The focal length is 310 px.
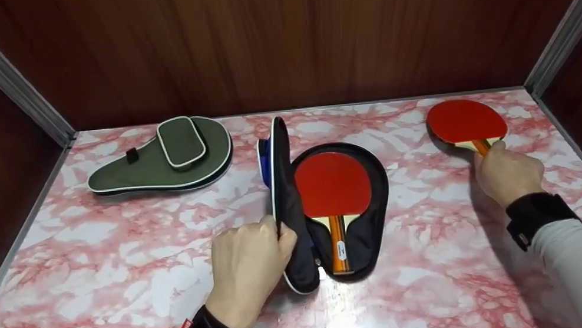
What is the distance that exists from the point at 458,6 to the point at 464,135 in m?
0.27

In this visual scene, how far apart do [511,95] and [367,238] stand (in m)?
0.54

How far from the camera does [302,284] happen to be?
465mm

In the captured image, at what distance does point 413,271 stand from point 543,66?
0.61 metres

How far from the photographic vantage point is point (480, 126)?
24.29 inches

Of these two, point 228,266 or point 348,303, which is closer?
point 228,266

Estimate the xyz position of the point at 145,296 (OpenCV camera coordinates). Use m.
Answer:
(-0.237, 0.216, 0.526)

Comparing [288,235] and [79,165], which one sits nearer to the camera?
[288,235]

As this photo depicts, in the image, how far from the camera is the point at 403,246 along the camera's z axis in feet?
1.73

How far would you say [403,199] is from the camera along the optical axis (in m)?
0.58

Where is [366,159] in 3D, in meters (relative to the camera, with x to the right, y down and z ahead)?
(0.158, -0.010, 0.633)

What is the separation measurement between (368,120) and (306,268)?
1.267ft

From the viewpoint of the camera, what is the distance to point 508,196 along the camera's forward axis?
1.461 ft

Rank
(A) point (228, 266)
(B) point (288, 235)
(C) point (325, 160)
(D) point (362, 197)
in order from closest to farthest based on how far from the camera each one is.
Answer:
1. (A) point (228, 266)
2. (B) point (288, 235)
3. (D) point (362, 197)
4. (C) point (325, 160)

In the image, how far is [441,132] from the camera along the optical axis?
0.63m

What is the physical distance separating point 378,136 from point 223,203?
0.36 metres

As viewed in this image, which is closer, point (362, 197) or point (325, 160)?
point (362, 197)

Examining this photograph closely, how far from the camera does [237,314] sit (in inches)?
14.46

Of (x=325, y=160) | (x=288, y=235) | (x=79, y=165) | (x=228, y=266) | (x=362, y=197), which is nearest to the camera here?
(x=228, y=266)

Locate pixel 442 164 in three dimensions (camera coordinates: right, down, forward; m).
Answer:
(0.312, 0.002, 0.620)

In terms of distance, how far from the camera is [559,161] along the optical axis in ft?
1.95

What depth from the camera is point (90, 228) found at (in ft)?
2.03

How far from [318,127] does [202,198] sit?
29.8 centimetres
